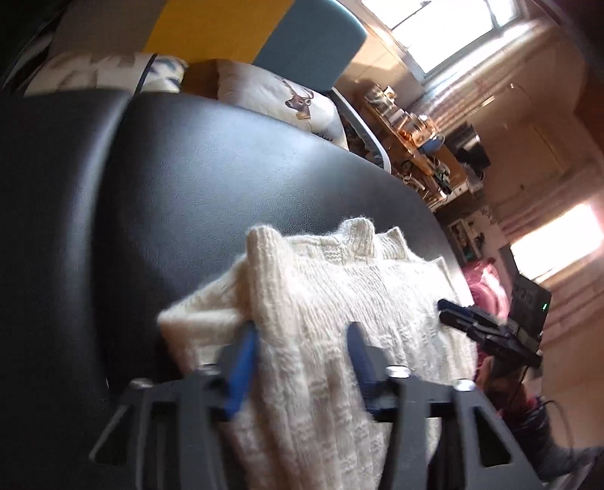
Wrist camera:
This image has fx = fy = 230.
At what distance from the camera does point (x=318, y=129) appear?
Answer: Approximately 65.8 cm.
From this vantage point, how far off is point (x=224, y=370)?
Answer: Approximately 7.5 cm.
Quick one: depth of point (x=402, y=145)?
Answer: Approximately 96.8 cm.
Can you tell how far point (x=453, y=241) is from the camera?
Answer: Approximately 230.7 cm.
